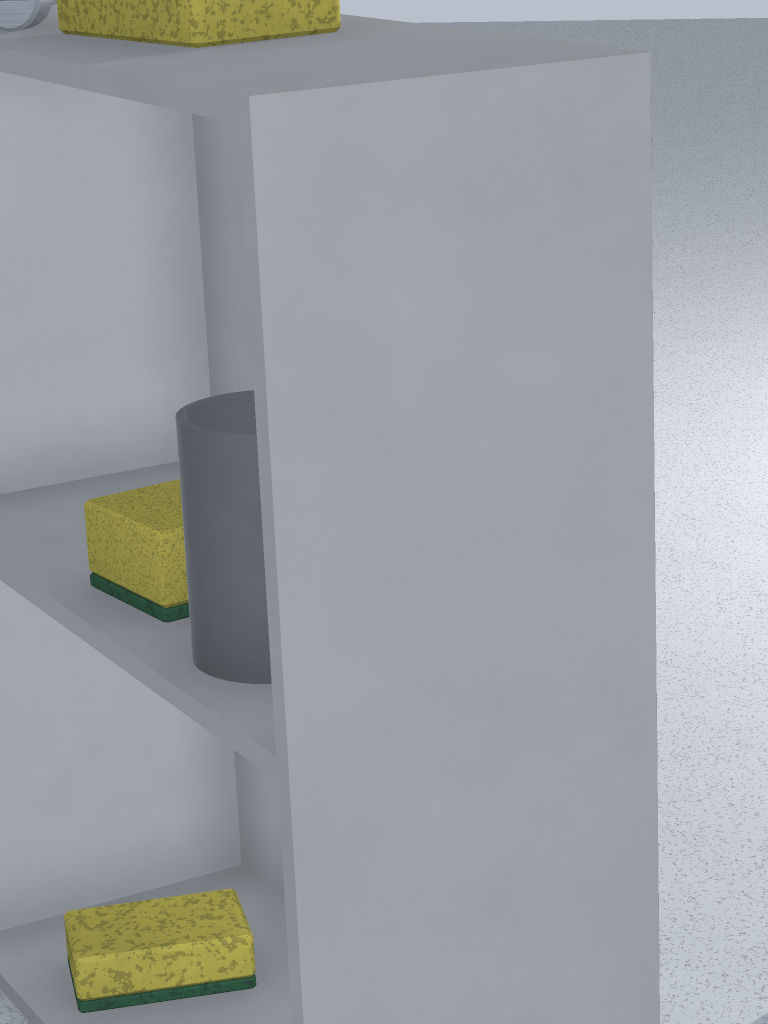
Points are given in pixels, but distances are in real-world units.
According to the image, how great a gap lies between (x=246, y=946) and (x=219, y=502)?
1.110ft

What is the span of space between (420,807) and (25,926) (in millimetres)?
437

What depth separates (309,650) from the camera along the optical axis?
0.825 metres

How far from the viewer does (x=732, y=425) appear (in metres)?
2.165

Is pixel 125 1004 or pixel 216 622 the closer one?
pixel 216 622

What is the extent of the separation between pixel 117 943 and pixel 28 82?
416 millimetres

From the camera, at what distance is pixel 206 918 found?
3.853 feet

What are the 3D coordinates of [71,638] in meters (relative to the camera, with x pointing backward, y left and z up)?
(-1.215, 0.160, -0.065)

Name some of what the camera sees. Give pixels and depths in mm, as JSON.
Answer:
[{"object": "sponge", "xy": [159, 950], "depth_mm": 1146}]

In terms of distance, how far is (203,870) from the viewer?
128.7 centimetres

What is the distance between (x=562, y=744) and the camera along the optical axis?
0.890m

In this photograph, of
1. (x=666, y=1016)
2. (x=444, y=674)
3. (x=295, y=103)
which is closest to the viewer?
(x=295, y=103)

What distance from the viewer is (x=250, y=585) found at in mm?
899

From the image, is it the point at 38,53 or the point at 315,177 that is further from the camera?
the point at 38,53

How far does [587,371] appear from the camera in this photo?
0.856 m

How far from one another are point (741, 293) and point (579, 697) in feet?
6.168

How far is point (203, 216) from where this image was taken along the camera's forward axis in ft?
3.904

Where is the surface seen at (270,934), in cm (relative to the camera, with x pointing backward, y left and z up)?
(-121.8, 5.8, -21.6)
